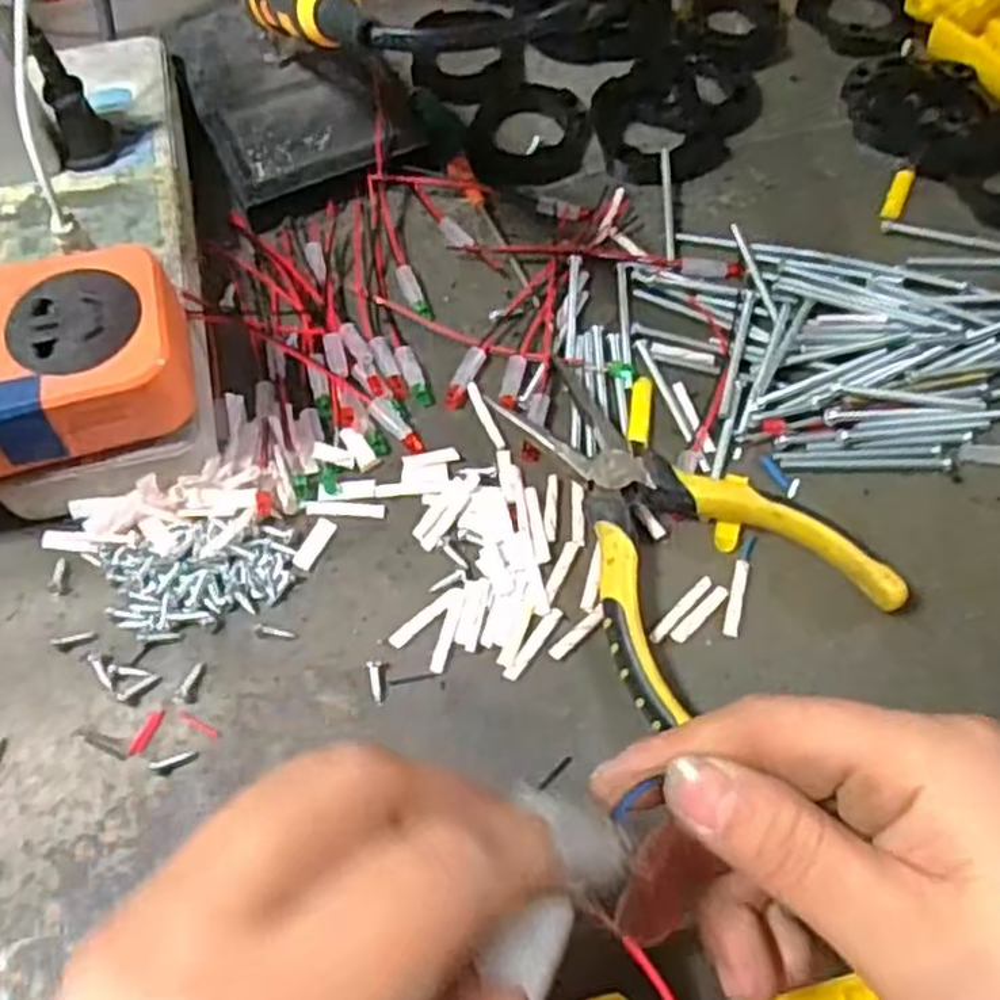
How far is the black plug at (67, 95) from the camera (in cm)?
35.0
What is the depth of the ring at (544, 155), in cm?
41.8
